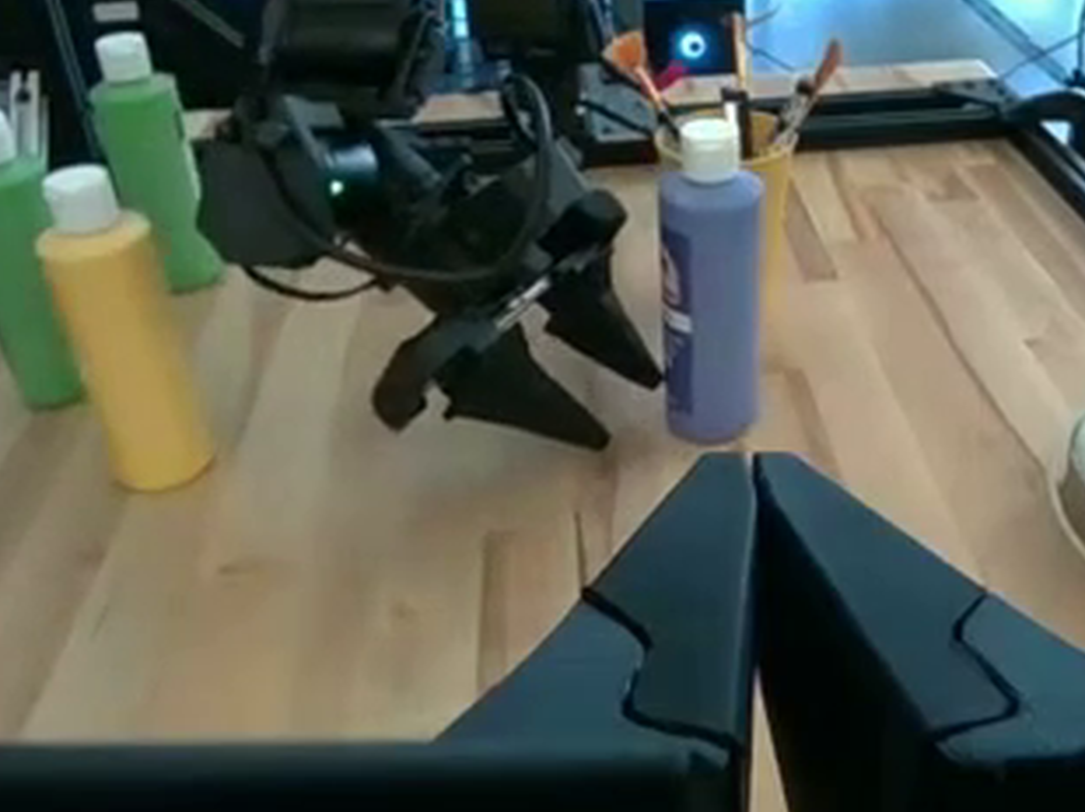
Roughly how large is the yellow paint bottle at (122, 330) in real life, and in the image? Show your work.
Physical size: about 16.2 cm
Edge pixels: (68, 168), (174, 483)
Size in pixels = sqrt((174 - 68)^2 + (483 - 168)^2) = 332 px
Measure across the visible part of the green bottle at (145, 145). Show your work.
Physical size: about 16.5 cm
Edge pixels: (116, 33), (185, 293)
Size in pixels = sqrt((185 - 116)^2 + (293 - 33)^2) = 269 px
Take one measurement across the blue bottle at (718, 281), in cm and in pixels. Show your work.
Physical size: about 4.5 cm
Edge pixels: (663, 281), (757, 281)
Size in pixels = 757 - 663 = 94 px
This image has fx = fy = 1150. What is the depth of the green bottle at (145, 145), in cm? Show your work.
Distance = focal length * physical size / size in pixels = 1150 * 16.5 / 269 = 70.5 cm
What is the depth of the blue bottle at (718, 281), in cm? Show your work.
Distance = focal length * physical size / size in pixels = 1150 * 4.5 / 94 = 55.1 cm
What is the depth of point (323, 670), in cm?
46.6
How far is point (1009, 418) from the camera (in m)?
0.595
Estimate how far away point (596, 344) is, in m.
0.603
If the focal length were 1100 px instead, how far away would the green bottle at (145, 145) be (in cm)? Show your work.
Distance = focal length * physical size / size in pixels = 1100 * 16.5 / 269 = 67.5 cm
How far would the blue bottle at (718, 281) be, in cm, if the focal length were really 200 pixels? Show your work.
Distance = focal length * physical size / size in pixels = 200 * 4.5 / 94 = 9.6 cm
